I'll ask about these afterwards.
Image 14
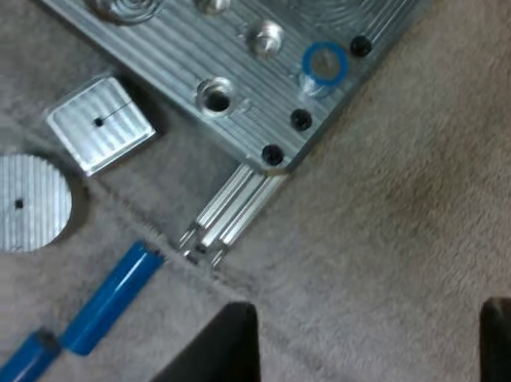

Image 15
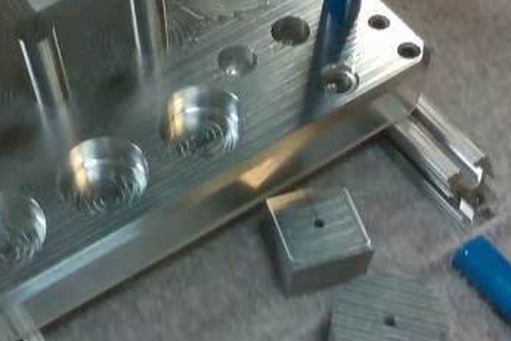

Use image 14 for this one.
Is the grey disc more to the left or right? left
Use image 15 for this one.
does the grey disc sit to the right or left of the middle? right
